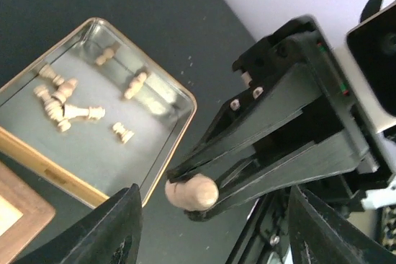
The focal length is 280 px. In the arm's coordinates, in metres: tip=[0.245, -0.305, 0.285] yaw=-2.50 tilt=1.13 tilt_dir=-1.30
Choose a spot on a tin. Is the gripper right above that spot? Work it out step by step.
Tin: pixel (55, 169)
Going straight down, the gripper lands at: (206, 206)
Offset right in the image: about -0.026 m
Offset up in the image: about 0.066 m
Image right, in the arm's axes = (cos(yaw), sin(yaw)) = (cos(-2.50), sin(-2.50)) = (-0.801, -0.598)
Image up, in the arm's axes = (-sin(yaw), cos(yaw)) = (0.598, -0.801)
Move = offset right * image right + offset up * image up = -0.026 * (-0.801, -0.598) + 0.066 * (0.598, -0.801) = (0.060, -0.037) m
Goal = tip + move = (0.245, -0.305) + (0.060, -0.037) = (0.305, -0.342) m
Length of the move = sqrt(0.060^2 + (-0.037)^2) = 0.070 m
Lined up (within 0.02 m)? 0.070 >= 0.02, so no
